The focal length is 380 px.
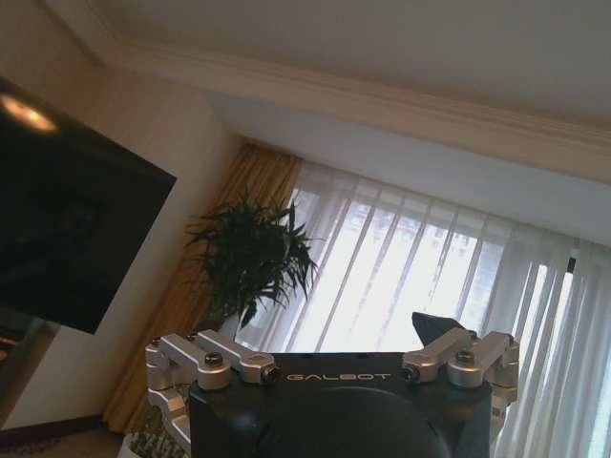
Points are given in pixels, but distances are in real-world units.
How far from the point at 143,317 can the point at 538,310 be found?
2597mm

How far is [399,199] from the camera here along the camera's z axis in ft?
9.032

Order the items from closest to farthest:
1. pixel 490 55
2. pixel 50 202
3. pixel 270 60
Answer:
1. pixel 490 55
2. pixel 50 202
3. pixel 270 60

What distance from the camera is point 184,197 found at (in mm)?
2587

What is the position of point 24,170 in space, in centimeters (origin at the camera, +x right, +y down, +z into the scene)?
(-124.8, -27.6, 165.0)

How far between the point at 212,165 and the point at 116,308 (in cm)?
115.9

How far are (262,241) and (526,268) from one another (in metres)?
1.756

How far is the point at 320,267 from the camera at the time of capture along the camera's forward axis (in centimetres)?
267.3

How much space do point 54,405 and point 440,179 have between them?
2.591 meters

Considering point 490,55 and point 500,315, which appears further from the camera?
point 500,315

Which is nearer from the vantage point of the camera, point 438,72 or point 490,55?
point 490,55

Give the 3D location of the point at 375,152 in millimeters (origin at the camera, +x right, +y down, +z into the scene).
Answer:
(408, -480, 2237)

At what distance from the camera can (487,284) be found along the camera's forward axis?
245.0 cm

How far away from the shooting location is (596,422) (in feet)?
6.966

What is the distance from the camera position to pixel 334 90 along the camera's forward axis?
81.62 inches

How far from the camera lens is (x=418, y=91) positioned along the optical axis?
1931 millimetres

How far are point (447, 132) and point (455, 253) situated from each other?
987mm

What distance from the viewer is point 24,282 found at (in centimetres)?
168.9

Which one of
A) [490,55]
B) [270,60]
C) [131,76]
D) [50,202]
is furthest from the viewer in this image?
[131,76]

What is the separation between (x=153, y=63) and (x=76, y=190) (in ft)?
3.682

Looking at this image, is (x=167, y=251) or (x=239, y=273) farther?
(x=167, y=251)

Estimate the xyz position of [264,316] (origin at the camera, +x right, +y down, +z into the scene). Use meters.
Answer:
(-0.300, 0.597, 2.691)

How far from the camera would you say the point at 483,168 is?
6.340ft
